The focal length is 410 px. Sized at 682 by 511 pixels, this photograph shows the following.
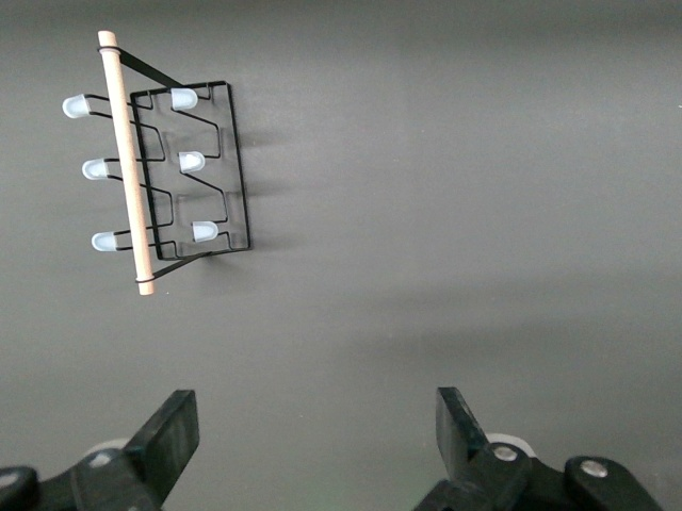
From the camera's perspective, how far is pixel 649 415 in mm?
624

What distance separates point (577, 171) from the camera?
567 mm

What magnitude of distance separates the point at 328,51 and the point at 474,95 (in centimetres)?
20.3

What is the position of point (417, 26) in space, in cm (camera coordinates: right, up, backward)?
(9.6, 30.8, -53.8)

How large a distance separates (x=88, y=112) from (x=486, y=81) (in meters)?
0.48

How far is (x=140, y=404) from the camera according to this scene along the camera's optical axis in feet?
2.06

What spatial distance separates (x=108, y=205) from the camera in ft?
1.90

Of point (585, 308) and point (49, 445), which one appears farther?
point (49, 445)

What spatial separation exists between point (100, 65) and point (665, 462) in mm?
1010

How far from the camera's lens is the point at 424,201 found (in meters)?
0.57

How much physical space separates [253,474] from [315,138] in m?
0.52

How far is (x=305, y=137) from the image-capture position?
56.3cm

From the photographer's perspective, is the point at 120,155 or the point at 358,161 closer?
the point at 120,155

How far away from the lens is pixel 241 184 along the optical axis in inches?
22.57

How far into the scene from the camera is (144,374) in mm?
620

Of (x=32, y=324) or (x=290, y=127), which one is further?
(x=32, y=324)

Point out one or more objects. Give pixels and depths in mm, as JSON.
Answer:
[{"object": "holder", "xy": [129, 177], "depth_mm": 398}]

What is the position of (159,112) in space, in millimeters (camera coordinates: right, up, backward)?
(-252, 202, -559)
